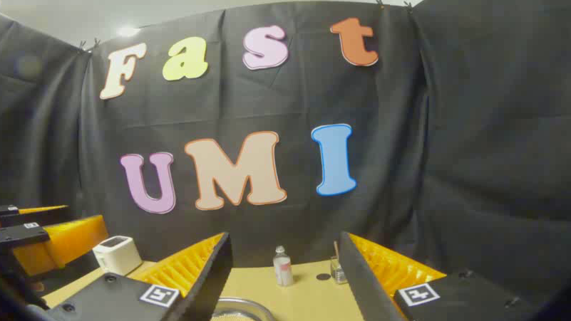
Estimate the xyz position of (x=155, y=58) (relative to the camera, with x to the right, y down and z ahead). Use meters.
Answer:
(-0.607, -0.515, 0.829)

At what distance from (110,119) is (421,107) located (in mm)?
1424

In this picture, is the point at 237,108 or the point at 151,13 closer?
the point at 237,108

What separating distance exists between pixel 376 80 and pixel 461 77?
375 mm

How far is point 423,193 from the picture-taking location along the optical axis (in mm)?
875

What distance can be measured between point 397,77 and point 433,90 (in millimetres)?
177

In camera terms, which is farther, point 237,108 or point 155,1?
point 155,1

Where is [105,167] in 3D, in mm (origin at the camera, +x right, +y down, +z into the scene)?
(-839, 60, 830)

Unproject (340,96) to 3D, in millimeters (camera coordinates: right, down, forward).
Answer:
(222, -291, 870)

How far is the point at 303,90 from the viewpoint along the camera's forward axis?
2.833 feet

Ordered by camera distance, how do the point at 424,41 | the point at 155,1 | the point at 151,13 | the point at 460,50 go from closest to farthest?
the point at 460,50, the point at 424,41, the point at 155,1, the point at 151,13

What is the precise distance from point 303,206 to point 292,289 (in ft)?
1.24

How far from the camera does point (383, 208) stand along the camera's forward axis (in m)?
0.91

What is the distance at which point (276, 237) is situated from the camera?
0.90 m

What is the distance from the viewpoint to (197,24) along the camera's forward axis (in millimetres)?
840

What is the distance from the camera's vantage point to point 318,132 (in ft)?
2.86

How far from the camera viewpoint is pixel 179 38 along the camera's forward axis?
0.84 m

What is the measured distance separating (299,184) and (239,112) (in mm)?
394

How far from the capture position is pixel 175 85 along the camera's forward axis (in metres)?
0.84

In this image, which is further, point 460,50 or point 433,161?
point 433,161

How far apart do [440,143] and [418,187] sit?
0.804 ft

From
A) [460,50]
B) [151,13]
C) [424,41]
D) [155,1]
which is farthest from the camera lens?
[151,13]

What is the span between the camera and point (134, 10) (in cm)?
163.6
